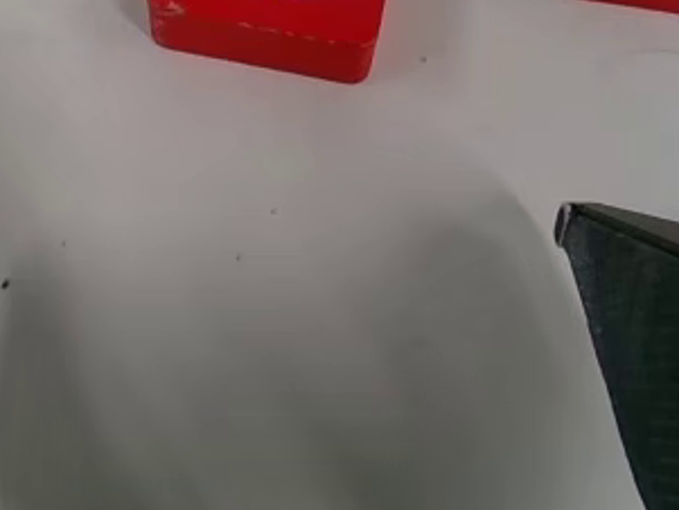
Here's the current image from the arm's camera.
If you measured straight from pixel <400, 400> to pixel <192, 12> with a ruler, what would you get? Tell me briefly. The distance of pixel <400, 400> from pixel <192, 12> is about 55 millimeters.
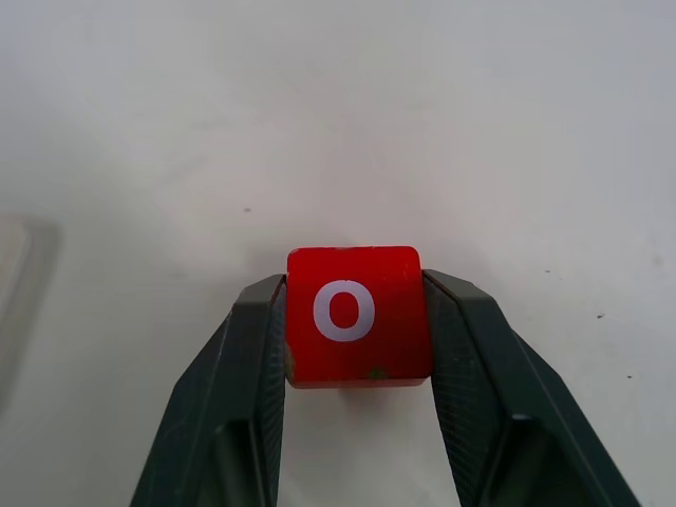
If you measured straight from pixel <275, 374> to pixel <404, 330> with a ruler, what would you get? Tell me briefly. The distance of pixel <275, 374> from pixel <404, 330> is about 32 millimeters.
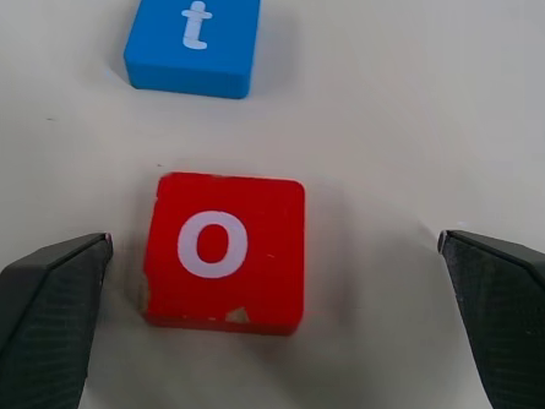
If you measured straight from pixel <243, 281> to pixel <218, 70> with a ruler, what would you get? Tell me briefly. The distance of pixel <243, 281> from pixel <218, 70> is about 51 millimeters.
